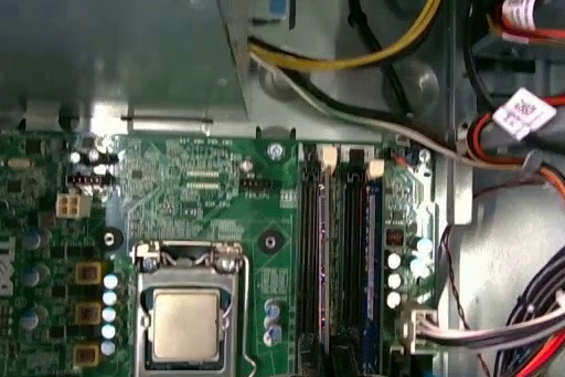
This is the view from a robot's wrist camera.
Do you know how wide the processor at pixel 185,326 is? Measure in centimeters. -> approximately 3.0 cm
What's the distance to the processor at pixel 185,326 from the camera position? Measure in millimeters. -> approximately 199 mm
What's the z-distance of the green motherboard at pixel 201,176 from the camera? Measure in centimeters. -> approximately 20.9 cm
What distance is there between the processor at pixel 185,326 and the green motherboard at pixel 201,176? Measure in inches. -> approximately 2.7 in
